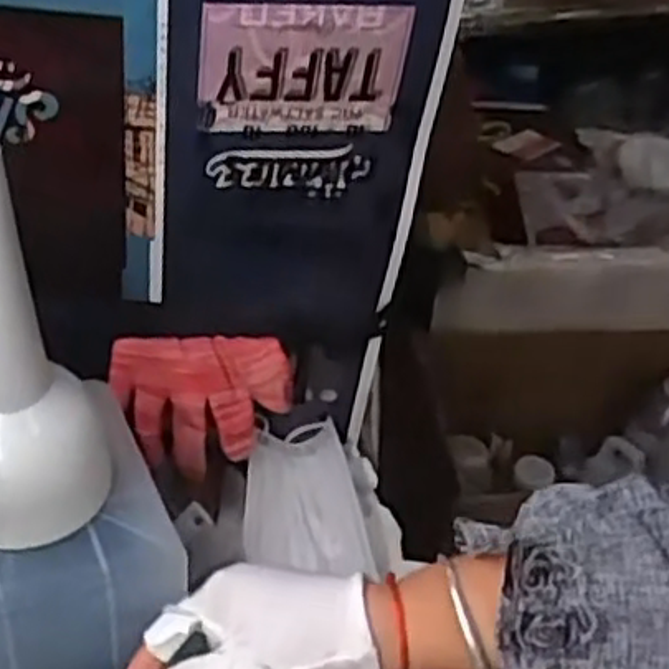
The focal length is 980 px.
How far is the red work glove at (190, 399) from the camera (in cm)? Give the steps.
Endpoints: (109, 384), (293, 384)
Physical span ~ 12.2 cm
Span in the image = 293 - 109 = 184 px
Depth = focal length * physical span / span in the image = 980 * 12.2 / 184 = 65.0 cm
